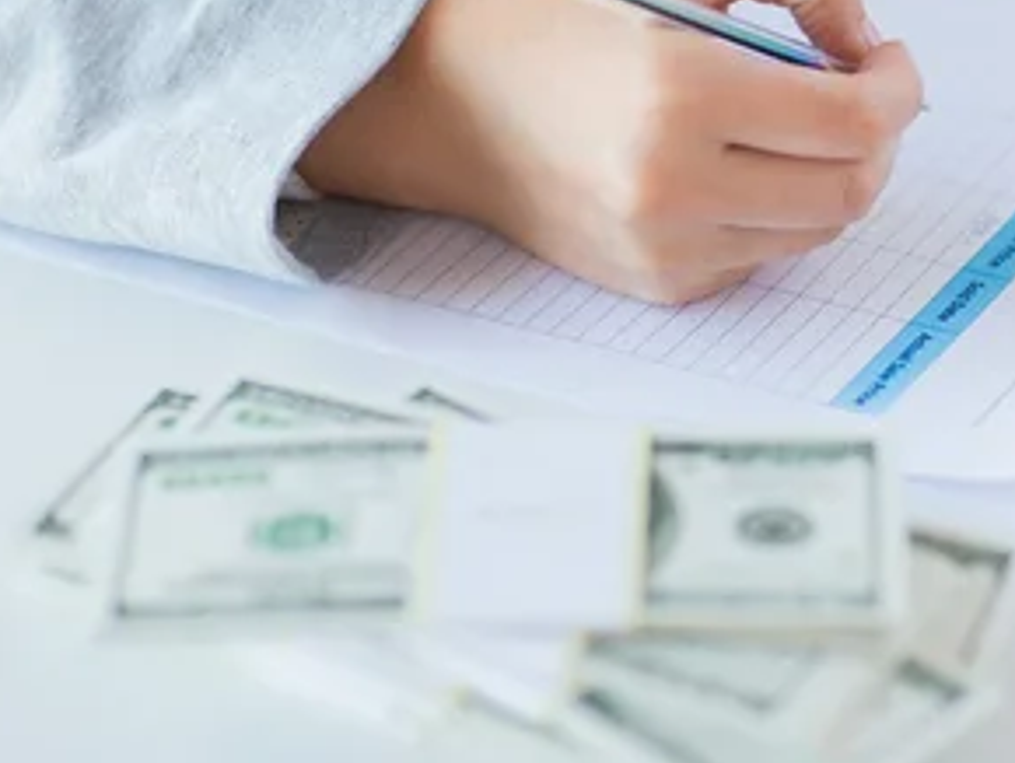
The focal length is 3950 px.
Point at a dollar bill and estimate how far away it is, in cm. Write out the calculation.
Position in the image: (397, 512)
Edges: (117, 540), (901, 540)
Size in pixels = 901 − 117 = 784 px
Real size ≈ 15.0 cm
Depth = focal length × real size ÷ size in pixels = 3950 × 15.0 ÷ 784 = 75.6 cm
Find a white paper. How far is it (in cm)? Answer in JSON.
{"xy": [883, 264], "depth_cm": 89.4}
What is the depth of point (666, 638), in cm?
74.3
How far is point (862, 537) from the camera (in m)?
0.755
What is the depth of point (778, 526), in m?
0.756
